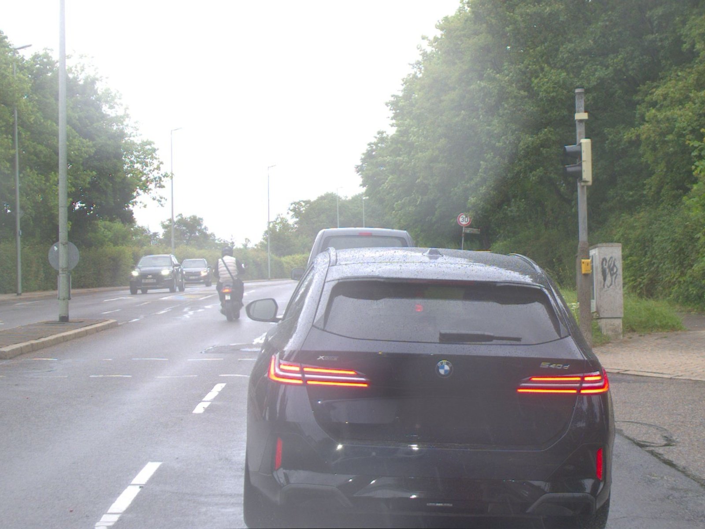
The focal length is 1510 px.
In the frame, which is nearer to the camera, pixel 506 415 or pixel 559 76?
pixel 506 415

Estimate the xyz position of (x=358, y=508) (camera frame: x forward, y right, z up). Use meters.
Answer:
(6.70, 0.03, -1.07)

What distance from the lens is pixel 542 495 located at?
679 centimetres

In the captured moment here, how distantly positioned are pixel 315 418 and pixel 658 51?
113ft

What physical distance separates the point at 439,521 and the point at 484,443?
394 millimetres

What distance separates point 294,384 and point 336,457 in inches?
14.6

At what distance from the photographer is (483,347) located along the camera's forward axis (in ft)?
22.1

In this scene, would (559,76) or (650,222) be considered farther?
(559,76)

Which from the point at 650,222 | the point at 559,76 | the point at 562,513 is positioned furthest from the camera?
the point at 559,76

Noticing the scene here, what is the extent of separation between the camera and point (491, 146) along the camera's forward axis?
44260 mm

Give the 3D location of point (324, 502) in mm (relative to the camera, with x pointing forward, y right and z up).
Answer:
(6715, -123, -1051)

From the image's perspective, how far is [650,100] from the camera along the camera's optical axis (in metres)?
40.6

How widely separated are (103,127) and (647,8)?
144 feet

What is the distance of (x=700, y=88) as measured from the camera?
115 feet

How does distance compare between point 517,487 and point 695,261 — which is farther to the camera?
point 695,261

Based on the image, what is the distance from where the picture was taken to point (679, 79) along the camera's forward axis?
37829 mm

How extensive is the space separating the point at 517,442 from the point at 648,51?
3309 centimetres

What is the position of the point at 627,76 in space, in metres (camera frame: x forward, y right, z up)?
(39.41, 7.17, 4.86)

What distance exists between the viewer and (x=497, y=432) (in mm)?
6722

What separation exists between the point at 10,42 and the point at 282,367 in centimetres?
6050

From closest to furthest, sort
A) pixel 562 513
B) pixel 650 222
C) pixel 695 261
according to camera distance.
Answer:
pixel 562 513 → pixel 695 261 → pixel 650 222

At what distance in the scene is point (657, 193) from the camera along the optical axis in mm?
38338

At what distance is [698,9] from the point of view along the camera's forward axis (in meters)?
37.4
